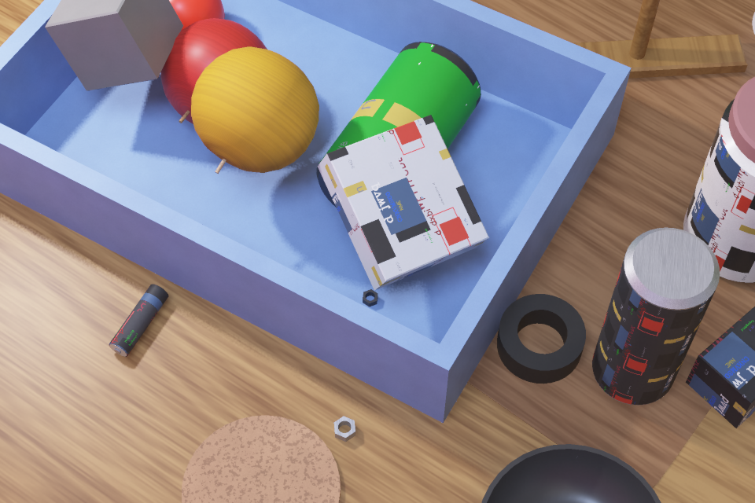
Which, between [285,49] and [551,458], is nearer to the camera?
[551,458]

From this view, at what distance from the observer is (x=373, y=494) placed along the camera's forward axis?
2.554ft

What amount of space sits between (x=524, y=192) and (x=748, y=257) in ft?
0.521

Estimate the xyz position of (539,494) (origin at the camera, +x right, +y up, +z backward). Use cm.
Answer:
(9.8, -14.7, -77.1)

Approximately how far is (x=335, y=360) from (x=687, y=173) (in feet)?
0.952

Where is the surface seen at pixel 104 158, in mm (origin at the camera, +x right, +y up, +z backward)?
(-194, 66, -906)

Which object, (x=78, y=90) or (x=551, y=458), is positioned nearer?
(x=551, y=458)

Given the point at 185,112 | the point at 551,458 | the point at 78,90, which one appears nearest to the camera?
the point at 551,458

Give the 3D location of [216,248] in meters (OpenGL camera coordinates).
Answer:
(-0.099, 0.002, -0.782)

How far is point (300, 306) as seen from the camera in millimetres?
777

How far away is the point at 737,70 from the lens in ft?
3.101

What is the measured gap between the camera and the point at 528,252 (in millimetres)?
811

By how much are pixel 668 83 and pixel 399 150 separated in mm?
256

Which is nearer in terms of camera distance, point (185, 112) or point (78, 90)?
point (185, 112)

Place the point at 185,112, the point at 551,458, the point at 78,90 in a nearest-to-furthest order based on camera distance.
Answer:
the point at 551,458 < the point at 185,112 < the point at 78,90

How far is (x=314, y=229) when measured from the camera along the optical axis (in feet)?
2.870

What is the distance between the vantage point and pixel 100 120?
3.030 ft

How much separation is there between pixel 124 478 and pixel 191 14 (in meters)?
0.334

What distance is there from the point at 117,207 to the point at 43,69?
0.156 meters

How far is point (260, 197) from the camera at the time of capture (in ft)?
2.915

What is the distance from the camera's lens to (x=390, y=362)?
0.773m

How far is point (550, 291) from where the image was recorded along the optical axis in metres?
0.852

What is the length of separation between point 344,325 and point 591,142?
21.3 centimetres
